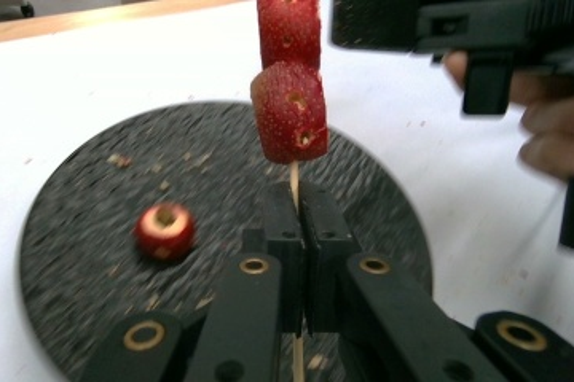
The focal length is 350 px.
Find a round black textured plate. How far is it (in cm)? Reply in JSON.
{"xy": [200, 167], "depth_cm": 22.4}
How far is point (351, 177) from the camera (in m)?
0.227
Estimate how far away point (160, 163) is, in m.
0.219
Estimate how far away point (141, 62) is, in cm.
32.4
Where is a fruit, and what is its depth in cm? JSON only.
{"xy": [287, 91], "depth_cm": 8.2}
